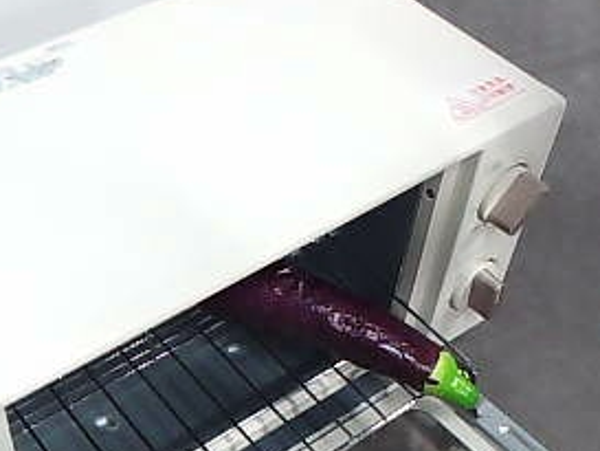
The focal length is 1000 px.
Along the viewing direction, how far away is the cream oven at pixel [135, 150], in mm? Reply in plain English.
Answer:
Close to 498 mm.
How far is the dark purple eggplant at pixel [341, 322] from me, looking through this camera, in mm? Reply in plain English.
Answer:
551 mm.
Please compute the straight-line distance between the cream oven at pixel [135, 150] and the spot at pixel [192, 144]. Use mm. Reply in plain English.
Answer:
29 mm or so.
